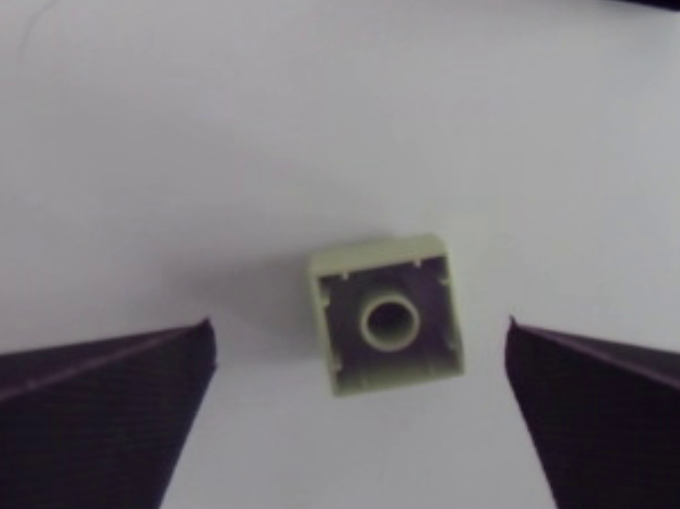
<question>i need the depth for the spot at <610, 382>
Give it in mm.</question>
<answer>73 mm</answer>
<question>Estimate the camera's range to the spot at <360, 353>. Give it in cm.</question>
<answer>11.6 cm</answer>
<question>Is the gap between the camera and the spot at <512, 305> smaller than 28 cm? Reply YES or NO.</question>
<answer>YES</answer>
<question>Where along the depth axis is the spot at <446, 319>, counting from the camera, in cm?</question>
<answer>11.4 cm</answer>
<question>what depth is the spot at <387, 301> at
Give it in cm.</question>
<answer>11.3 cm</answer>
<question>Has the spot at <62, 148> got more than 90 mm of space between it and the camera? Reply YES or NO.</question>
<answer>YES</answer>
